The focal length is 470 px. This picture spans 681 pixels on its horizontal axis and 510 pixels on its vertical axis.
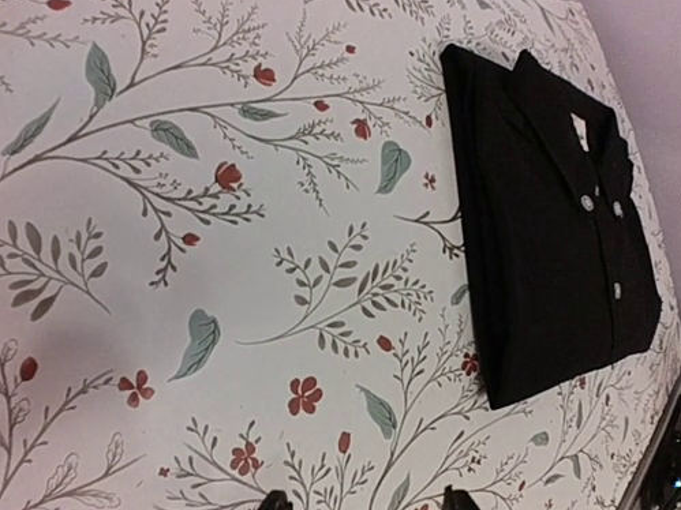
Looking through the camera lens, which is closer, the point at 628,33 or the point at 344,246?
the point at 344,246

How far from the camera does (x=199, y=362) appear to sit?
0.161 metres

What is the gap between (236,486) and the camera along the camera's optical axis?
0.159m

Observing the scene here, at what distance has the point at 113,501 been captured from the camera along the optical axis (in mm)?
132

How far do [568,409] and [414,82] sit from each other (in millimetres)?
251

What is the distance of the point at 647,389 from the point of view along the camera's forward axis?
0.407 m

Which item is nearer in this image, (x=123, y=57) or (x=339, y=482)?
(x=123, y=57)

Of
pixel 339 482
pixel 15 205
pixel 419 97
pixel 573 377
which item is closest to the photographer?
pixel 15 205

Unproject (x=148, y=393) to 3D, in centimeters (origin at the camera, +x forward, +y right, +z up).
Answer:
(14.8, -6.8, -4.7)

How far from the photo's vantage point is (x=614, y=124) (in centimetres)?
35.0

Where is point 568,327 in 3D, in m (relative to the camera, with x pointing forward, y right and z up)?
(0.277, 0.149, -0.047)

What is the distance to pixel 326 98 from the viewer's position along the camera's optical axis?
8.49 inches

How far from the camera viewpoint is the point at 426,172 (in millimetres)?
247

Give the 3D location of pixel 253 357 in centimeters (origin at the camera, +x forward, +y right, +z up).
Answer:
(17.4, -3.4, -3.9)

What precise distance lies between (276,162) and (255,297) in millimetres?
58

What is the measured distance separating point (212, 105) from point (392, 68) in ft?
0.371

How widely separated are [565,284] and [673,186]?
15.27 inches

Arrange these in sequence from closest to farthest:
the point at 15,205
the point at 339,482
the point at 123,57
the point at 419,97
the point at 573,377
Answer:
the point at 15,205 < the point at 123,57 < the point at 339,482 < the point at 419,97 < the point at 573,377

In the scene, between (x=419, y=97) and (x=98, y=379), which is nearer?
(x=98, y=379)

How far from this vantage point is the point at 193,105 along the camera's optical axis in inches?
6.91

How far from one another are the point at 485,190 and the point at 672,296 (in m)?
0.438

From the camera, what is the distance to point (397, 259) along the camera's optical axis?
22.4 centimetres

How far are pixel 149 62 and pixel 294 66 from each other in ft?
0.228
